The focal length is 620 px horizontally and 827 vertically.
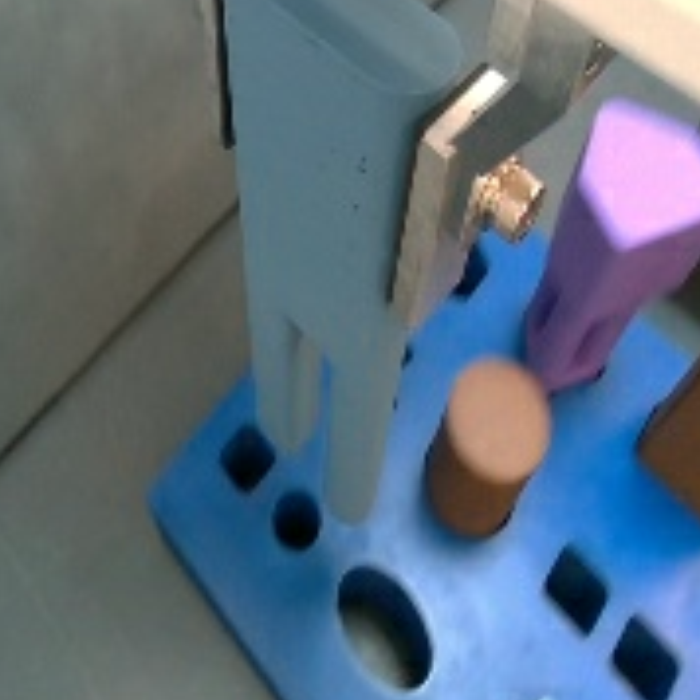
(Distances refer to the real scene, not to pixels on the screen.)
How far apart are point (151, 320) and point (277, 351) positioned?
0.19 metres

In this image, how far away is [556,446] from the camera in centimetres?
30.8

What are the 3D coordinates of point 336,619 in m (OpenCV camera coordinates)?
(-0.006, 0.086, 0.267)

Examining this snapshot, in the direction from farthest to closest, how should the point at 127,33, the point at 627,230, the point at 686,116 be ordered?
the point at 686,116 → the point at 127,33 → the point at 627,230

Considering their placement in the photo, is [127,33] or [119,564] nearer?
[119,564]

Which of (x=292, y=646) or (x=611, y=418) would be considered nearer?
(x=292, y=646)

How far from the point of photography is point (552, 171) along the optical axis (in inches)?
17.66

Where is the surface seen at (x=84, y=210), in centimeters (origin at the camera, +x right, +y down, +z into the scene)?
(-15.6, -6.2, 34.6)

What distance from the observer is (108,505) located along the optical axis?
32.8 cm

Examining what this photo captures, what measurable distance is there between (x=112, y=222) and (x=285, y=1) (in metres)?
0.27

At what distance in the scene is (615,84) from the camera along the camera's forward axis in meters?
0.49

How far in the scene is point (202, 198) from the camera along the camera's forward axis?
0.39 m

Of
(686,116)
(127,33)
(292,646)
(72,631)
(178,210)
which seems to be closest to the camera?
(292,646)

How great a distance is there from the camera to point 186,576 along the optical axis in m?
0.32

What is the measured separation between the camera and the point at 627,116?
0.25 m

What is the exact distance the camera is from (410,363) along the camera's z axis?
1.044ft

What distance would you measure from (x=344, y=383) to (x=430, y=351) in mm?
134

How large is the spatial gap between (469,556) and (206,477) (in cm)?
12.3

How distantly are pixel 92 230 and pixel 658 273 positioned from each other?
11.48 inches

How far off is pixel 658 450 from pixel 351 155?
8.80 inches

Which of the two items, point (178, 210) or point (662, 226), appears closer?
point (662, 226)

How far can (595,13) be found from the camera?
0.07 m

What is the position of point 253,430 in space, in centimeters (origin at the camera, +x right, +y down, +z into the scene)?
(-4.8, 3.0, 30.5)
